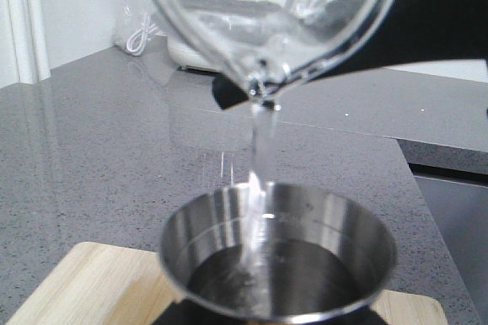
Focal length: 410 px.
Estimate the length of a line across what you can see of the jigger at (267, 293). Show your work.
True span ≈ 4.1 cm
Endpoints: (177, 293), (378, 293)
Span in the image = 378 - 177 = 201 px
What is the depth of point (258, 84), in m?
0.086
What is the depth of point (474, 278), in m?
0.790
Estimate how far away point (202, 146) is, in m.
0.560
